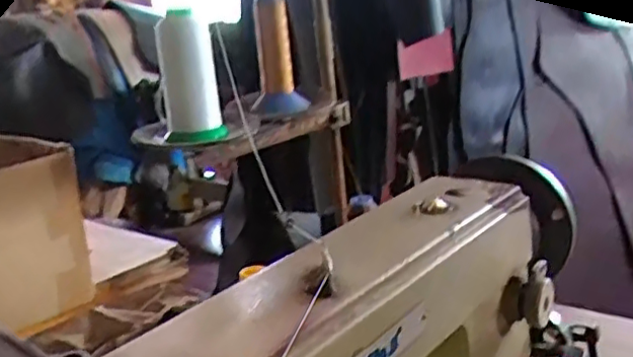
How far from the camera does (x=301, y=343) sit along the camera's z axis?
317 millimetres

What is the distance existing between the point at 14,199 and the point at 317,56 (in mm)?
409

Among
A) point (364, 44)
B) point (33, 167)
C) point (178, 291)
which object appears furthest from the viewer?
point (178, 291)

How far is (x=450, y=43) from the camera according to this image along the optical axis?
1.11 metres

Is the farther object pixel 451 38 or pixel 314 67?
pixel 451 38

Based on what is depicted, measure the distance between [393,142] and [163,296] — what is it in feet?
4.17

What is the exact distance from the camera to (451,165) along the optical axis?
3.670ft

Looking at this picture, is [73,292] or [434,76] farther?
[434,76]

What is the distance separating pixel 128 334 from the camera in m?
1.71

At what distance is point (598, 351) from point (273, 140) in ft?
1.34

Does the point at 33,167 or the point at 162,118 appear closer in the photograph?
the point at 162,118

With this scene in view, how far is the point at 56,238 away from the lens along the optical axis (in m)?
0.81

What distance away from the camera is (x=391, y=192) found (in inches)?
43.22

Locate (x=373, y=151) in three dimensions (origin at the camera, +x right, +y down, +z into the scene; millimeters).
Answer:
(96, -45, 1083)

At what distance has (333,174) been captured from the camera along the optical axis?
0.89 meters

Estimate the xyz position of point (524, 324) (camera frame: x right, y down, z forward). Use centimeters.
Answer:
(16.9, 11.9, 52.4)

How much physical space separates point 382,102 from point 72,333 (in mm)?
1306

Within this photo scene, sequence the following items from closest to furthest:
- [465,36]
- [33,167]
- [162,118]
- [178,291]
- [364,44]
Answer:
1. [162,118]
2. [33,167]
3. [364,44]
4. [465,36]
5. [178,291]

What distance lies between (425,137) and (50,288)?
0.63 meters

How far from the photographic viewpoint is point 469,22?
1142 millimetres

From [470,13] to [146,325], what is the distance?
1097 mm

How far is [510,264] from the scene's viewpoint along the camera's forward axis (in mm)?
557

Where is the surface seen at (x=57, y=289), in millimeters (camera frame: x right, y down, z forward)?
(-335, 143, 829)
